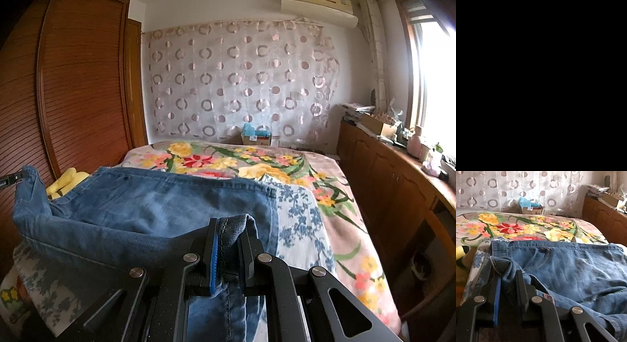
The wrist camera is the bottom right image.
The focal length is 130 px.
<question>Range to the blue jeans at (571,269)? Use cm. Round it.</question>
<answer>The camera is 36 cm from the blue jeans at (571,269).</answer>
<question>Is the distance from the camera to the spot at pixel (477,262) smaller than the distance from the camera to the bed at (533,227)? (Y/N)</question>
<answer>Y</answer>
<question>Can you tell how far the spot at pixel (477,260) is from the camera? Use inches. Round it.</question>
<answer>13 in, roughly.</answer>
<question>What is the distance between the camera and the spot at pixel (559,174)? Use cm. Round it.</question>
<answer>Estimated at 177 cm.</answer>
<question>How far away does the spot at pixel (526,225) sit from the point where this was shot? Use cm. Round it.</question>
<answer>Approximately 115 cm.</answer>
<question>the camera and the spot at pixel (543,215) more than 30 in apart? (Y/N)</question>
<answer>Y</answer>
